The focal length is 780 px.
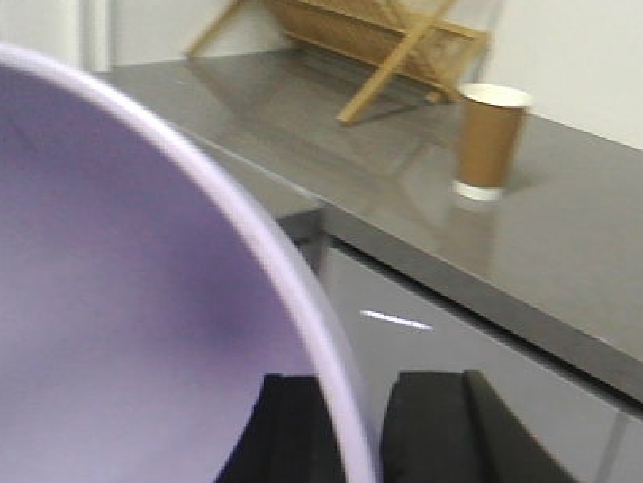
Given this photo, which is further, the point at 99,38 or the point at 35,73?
the point at 99,38

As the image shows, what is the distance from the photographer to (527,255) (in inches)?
34.34

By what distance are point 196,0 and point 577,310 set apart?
997 mm

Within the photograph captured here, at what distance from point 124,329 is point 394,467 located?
3.26 inches

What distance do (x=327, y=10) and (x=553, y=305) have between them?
776 mm

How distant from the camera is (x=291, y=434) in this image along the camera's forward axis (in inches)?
3.99

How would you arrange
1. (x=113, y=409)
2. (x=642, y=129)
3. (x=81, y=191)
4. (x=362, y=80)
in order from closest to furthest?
1. (x=81, y=191)
2. (x=113, y=409)
3. (x=642, y=129)
4. (x=362, y=80)

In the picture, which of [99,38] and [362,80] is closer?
[99,38]

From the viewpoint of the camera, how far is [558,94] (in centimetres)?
136.0

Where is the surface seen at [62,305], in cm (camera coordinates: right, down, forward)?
(-5.2, 1.3, 16.3)

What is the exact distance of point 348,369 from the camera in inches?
3.76

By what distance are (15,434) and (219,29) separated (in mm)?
1429

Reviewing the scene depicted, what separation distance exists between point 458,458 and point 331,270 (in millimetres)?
887

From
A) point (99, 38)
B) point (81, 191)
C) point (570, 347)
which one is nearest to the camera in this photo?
point (81, 191)

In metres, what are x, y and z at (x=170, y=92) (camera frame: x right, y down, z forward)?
(-0.242, -0.240, 1.287)

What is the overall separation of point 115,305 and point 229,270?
1.28 inches

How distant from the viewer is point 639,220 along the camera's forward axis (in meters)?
0.989

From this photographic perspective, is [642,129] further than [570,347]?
Yes

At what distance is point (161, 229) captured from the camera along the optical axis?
0.145 metres

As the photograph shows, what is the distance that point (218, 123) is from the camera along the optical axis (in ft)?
3.866

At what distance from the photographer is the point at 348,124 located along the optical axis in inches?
48.03

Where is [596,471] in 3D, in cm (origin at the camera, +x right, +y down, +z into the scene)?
(27.1, 22.7, 77.3)

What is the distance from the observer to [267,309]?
13.8 centimetres
